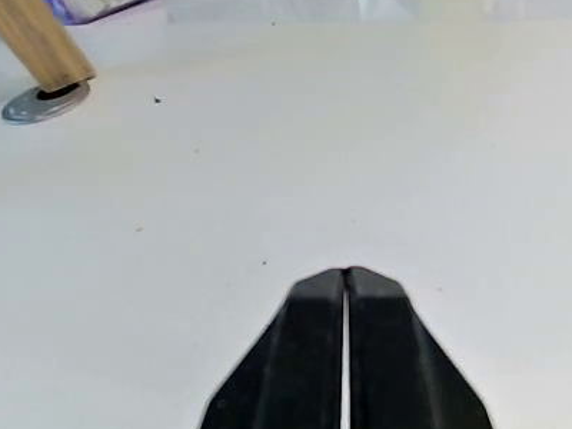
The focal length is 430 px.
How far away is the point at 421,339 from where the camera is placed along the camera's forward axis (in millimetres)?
68

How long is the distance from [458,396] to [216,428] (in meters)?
0.036

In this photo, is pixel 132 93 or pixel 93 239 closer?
pixel 93 239

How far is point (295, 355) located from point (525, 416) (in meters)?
0.083

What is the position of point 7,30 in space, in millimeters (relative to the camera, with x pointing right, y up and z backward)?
(-173, 113, -307)

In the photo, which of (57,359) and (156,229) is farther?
(156,229)

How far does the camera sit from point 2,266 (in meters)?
0.199

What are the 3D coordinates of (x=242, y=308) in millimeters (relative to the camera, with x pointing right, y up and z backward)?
(-16, -34, -157)

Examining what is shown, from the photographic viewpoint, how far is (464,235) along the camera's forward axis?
162 millimetres

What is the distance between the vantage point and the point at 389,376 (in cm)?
6.2

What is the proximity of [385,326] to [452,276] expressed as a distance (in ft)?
0.293

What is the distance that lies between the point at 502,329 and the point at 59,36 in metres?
0.326

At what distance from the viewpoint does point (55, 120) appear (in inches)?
12.05

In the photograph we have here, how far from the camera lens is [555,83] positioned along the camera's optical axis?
9.08 inches

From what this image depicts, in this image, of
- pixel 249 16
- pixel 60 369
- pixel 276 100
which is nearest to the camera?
pixel 60 369

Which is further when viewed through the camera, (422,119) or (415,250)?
(422,119)

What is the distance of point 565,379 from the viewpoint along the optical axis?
11.3 cm

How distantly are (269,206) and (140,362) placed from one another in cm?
8.4

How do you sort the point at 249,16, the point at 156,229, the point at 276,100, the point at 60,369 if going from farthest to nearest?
the point at 249,16 → the point at 276,100 → the point at 156,229 → the point at 60,369

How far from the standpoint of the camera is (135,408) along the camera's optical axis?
13.5 centimetres

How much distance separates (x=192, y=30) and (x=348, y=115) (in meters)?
0.211

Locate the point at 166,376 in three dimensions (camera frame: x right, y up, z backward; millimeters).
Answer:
(-39, -53, -141)

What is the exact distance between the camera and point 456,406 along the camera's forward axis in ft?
0.191
